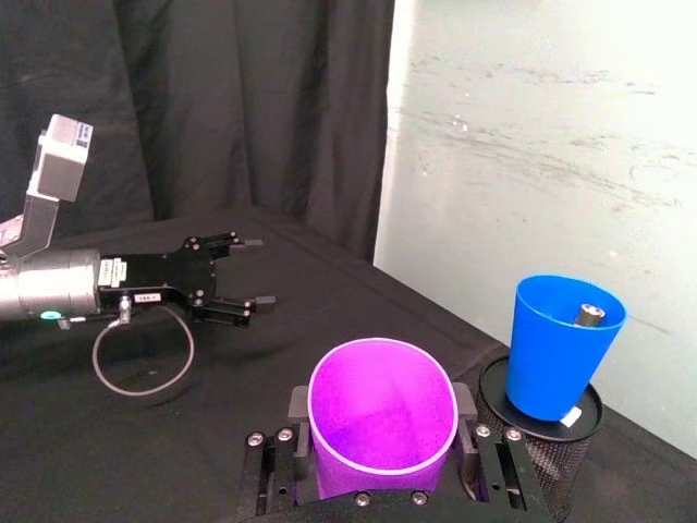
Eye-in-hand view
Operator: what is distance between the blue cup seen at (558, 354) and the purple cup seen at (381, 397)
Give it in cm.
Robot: 13 centimetres
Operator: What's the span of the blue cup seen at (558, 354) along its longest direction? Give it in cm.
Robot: close to 9 centimetres
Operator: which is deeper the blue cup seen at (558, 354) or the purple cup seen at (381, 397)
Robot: The blue cup is further.
